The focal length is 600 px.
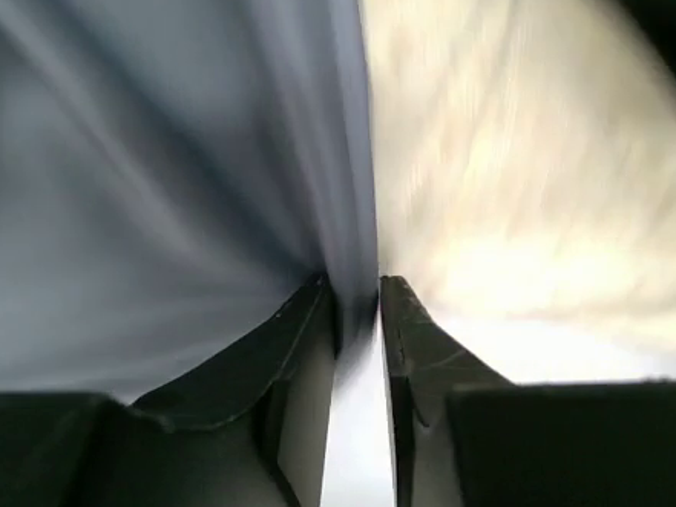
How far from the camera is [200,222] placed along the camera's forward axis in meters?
0.19

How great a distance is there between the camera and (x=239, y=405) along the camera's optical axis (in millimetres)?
73

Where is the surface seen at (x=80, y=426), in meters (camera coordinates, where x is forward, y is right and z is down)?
(0.036, -0.015, 0.010)

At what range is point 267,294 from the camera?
0.20 m

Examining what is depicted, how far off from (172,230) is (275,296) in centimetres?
3.9

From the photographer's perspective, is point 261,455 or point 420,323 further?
point 420,323

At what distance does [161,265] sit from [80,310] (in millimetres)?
36

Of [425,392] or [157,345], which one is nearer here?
[425,392]

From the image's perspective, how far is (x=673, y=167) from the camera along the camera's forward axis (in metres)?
0.20

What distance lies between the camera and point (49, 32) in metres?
0.16

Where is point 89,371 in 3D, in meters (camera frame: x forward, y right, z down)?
(0.225, -0.089, 0.042)

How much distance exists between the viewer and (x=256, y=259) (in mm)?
194

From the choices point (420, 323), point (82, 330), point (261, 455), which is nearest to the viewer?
point (261, 455)

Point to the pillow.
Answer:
(528, 152)

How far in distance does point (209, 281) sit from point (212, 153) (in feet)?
0.15

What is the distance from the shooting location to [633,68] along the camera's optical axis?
18.1cm

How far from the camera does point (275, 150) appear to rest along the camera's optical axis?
0.17 metres

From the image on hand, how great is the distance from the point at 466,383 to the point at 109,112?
0.436 feet
